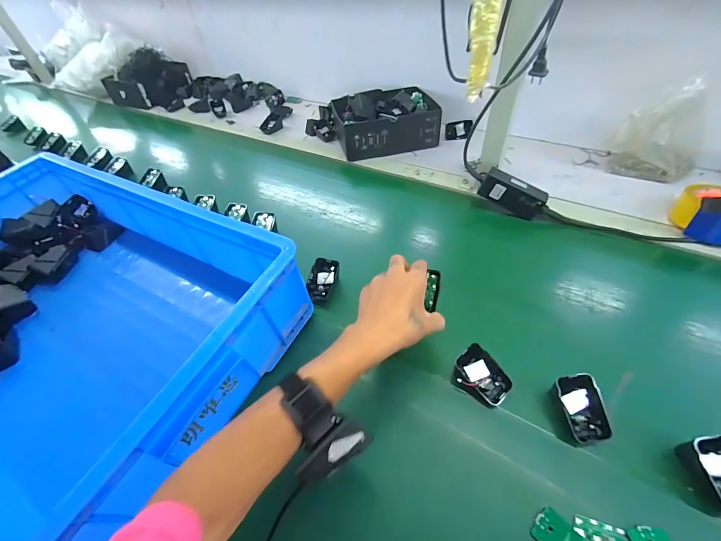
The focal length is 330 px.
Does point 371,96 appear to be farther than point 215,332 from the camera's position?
Yes

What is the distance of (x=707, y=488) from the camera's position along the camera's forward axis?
1.042ft

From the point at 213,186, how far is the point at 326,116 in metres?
1.166

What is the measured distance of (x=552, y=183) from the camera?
69.1cm

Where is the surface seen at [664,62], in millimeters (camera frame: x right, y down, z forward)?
(700, -478, 750)

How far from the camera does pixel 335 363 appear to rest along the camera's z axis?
305 mm

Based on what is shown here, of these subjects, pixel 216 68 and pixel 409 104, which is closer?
pixel 409 104

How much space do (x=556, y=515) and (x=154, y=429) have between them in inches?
15.37

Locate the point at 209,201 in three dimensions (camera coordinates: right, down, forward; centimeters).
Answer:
(-32.2, -14.6, 69.5)

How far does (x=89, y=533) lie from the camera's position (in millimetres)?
267

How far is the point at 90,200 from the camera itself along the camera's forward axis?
2.171ft

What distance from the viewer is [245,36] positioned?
1128mm

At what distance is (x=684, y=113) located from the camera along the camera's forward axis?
1.931 ft

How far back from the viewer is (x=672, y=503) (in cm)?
31.1

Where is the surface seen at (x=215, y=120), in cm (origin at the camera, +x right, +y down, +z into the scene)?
(-47.0, -48.7, 105.7)

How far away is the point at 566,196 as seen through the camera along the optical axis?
667mm

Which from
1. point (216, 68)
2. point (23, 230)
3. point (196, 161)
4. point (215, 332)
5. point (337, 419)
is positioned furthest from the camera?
point (196, 161)

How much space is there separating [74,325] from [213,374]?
396mm

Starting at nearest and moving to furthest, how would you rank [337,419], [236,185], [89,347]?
[337,419] → [89,347] → [236,185]

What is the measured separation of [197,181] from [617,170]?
1824 mm

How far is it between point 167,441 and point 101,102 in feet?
5.287

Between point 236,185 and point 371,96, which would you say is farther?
point 236,185

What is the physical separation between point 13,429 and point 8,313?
0.196 meters
